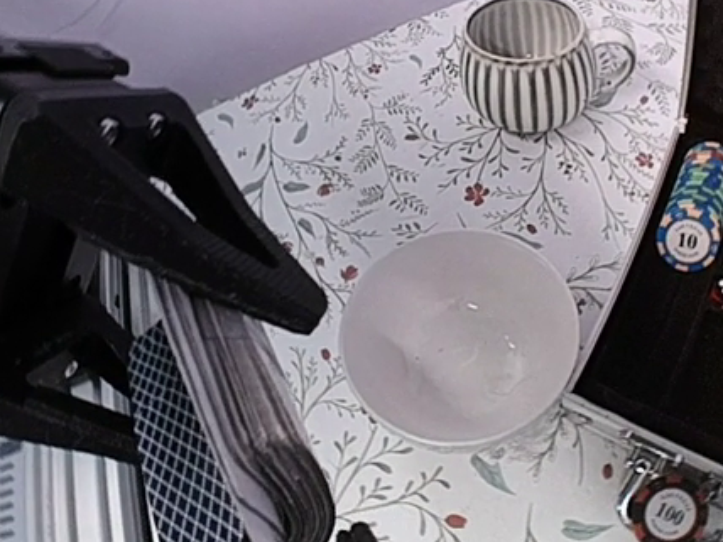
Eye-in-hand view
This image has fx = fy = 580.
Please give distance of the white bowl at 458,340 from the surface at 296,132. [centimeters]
approx 25.0 cm
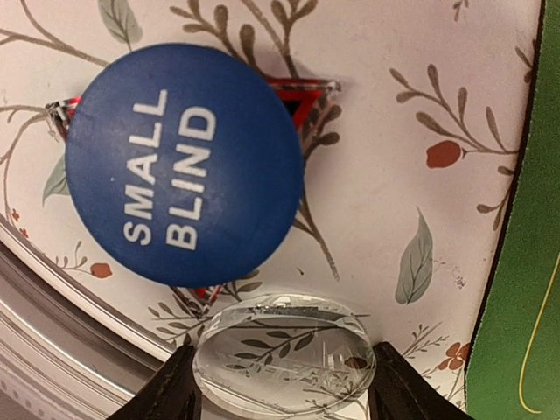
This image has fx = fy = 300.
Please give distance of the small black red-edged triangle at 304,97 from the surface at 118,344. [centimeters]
approx 12.9 cm
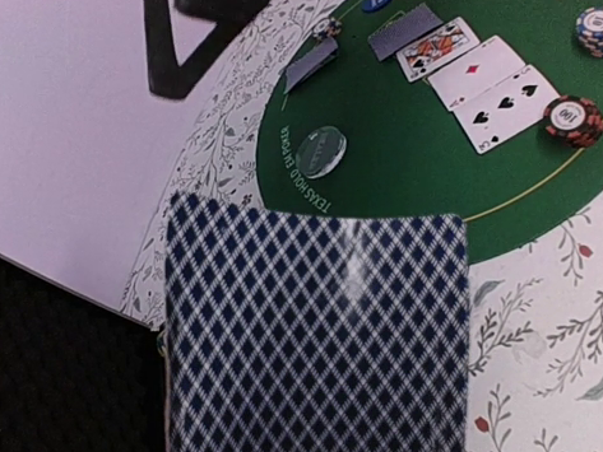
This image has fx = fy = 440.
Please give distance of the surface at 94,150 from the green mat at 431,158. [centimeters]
approx 48.7 cm
